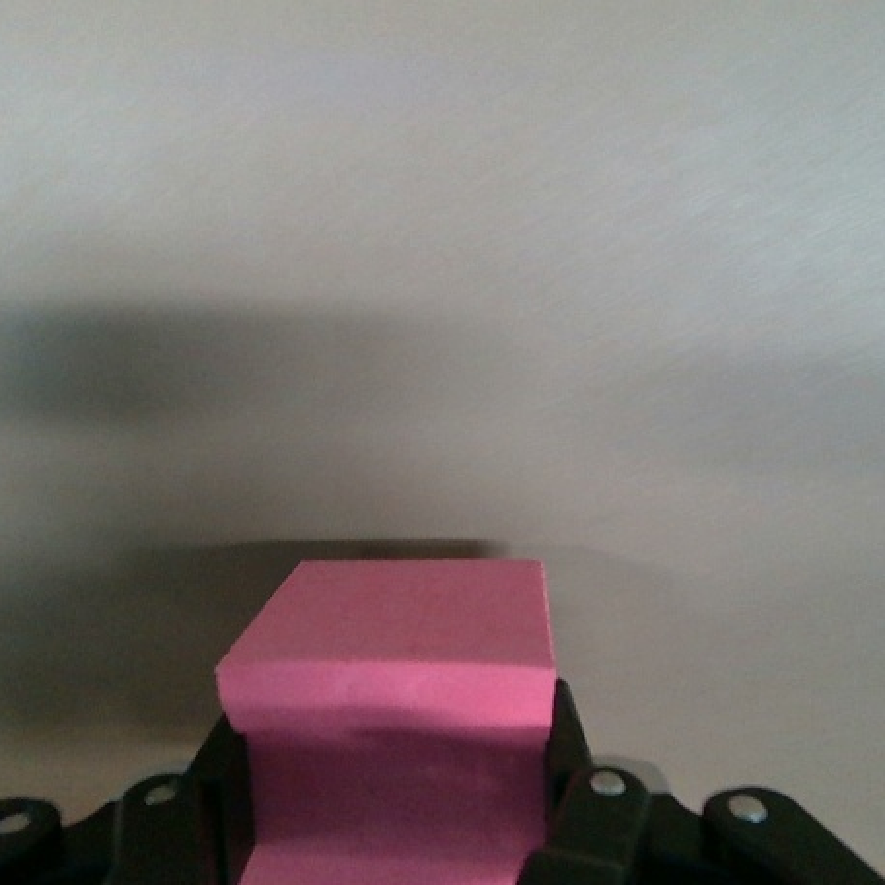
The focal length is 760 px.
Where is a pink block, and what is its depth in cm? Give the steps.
Position in the image: (386, 687)
Edge pixels: (238, 730), (549, 730)
Size in the image = 549 - 238 = 311 px
True size ≈ 5.5 cm
Distance = focal length × true size / size in the image = 760 × 5.5 / 311 = 13.4 cm
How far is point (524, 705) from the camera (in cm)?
12.7
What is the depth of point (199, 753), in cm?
12.6
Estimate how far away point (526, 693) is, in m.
0.126
